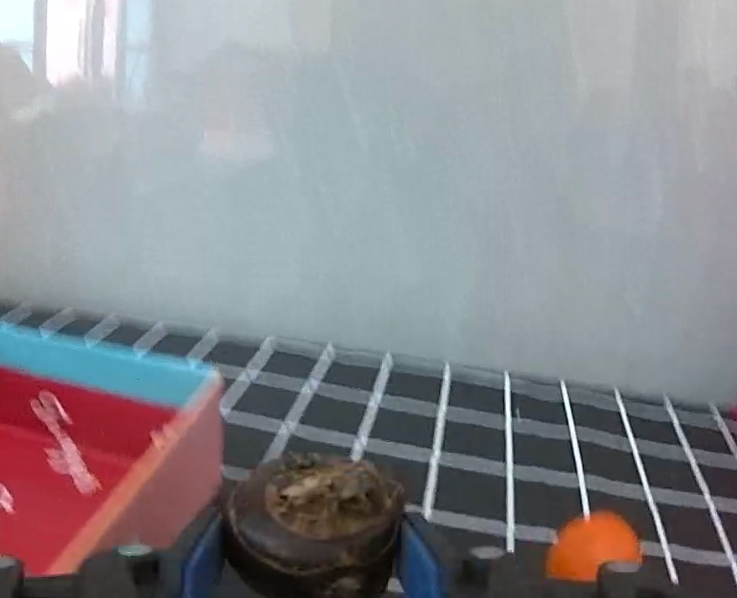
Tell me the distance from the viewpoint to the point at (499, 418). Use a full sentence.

Seen from the camera, the point at (499, 418) lies at a depth of 14.3 in.

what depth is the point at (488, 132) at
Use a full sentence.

The distance from the camera to the point at (488, 132) is 16.0 in.

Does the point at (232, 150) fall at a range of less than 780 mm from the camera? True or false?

true

